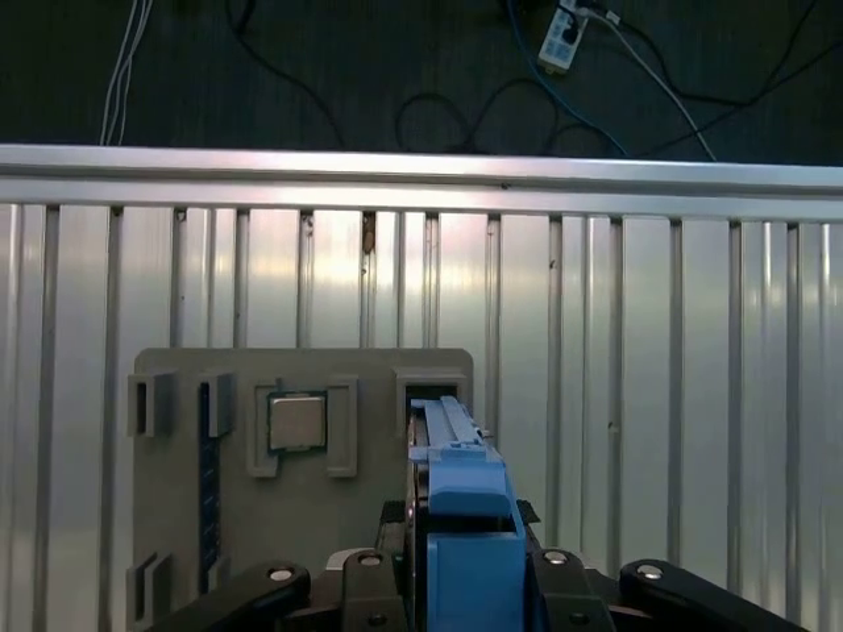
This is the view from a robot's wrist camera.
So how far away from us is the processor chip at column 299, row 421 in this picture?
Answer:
0.311 metres.
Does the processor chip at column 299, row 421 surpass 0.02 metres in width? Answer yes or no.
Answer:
Yes.
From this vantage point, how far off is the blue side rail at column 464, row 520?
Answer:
0.119 metres.
